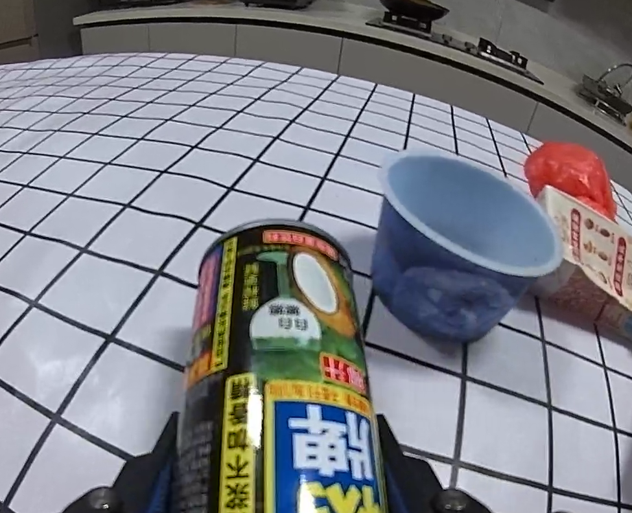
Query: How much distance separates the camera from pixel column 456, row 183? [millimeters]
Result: About 188 mm
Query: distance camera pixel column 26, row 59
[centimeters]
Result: About 142.1 cm
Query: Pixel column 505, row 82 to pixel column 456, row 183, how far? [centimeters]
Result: About 145.5 cm
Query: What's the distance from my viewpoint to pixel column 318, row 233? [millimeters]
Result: About 127 mm
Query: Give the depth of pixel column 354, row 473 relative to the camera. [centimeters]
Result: About 7.6 cm
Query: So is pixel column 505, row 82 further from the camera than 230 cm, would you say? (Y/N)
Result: N
